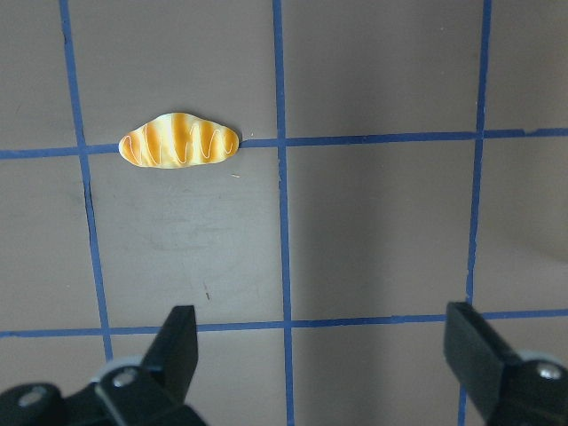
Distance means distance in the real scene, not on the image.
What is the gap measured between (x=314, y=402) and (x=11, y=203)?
1.547ft

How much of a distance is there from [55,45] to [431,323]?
576 mm

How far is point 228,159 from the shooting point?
1.654 ft

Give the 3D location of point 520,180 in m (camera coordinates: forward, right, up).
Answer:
(0.516, 0.285, 0.039)

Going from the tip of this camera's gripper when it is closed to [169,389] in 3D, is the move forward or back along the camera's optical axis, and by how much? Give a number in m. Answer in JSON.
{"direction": "back", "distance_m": 0.049}

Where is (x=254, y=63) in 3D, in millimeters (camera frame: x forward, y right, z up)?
(482, -43, 172)

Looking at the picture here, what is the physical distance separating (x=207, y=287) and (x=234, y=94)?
0.25m

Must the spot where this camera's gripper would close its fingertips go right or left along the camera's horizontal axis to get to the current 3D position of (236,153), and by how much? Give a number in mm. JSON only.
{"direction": "left", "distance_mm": 78}

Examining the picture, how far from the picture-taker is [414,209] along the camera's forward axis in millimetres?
522

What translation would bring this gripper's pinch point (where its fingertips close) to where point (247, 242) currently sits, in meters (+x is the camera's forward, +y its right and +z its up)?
(0.368, -0.068, -0.001)

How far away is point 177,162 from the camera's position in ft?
1.57

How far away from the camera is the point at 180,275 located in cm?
53.4

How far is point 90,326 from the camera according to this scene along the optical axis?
1.794 ft

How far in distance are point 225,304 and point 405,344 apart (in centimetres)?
24.7

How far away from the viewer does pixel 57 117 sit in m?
0.49

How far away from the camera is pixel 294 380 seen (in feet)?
1.87

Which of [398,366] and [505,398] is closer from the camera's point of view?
[505,398]

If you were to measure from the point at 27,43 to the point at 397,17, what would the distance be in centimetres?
42.5

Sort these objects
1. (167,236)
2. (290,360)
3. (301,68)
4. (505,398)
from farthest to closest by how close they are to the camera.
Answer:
(290,360)
(167,236)
(301,68)
(505,398)

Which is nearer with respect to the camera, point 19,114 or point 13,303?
point 19,114

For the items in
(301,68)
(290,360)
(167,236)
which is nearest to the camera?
(301,68)

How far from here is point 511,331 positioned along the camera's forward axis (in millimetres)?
559

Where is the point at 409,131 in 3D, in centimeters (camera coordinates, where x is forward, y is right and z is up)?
(50.2, 14.3, 9.7)

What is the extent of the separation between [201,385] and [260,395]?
3.25 inches

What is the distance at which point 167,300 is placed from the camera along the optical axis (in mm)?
541

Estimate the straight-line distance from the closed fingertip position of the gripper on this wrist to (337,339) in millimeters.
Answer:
422

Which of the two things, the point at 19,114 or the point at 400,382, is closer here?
the point at 19,114
